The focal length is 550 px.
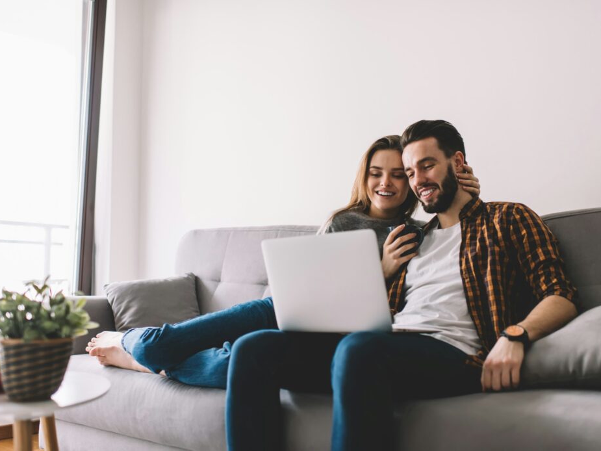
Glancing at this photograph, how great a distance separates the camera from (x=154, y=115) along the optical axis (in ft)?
10.9

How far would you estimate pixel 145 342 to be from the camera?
157cm

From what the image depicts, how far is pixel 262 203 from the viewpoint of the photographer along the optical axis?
9.20 feet

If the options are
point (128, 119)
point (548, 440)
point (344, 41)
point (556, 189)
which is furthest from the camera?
point (128, 119)

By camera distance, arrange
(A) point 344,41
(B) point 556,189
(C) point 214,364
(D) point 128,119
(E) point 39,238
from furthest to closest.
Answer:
(E) point 39,238 → (D) point 128,119 → (A) point 344,41 → (B) point 556,189 → (C) point 214,364

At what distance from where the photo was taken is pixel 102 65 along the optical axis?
10.8 feet

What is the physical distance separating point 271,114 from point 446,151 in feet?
4.41

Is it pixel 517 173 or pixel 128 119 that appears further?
pixel 128 119

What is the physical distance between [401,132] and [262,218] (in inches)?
33.7

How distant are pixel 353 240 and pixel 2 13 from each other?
3361 mm

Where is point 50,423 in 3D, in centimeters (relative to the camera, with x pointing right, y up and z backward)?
(-56, -44, -125)

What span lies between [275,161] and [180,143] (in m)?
0.72

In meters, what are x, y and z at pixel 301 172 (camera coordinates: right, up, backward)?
(0.01, 0.25, -2.66)

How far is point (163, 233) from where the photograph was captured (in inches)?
127

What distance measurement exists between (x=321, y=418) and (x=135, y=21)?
290 cm

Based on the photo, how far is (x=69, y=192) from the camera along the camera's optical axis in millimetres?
3398

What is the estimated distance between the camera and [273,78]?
2.81m

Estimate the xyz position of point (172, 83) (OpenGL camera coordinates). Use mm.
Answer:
(-753, 835, -3268)

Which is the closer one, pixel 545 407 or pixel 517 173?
pixel 545 407

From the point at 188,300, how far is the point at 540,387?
1.50m

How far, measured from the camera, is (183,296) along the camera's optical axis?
2.33 metres

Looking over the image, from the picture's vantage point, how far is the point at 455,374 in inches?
51.1

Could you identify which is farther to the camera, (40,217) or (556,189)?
(40,217)
